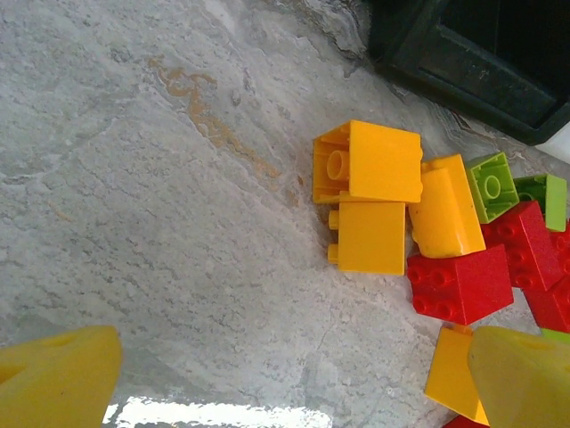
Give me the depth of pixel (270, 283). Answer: 15.7 centimetres.
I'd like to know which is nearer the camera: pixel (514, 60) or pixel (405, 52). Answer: Pixel (405, 52).
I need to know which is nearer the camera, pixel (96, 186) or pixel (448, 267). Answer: Pixel (96, 186).
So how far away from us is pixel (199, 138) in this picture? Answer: 14.7 centimetres.
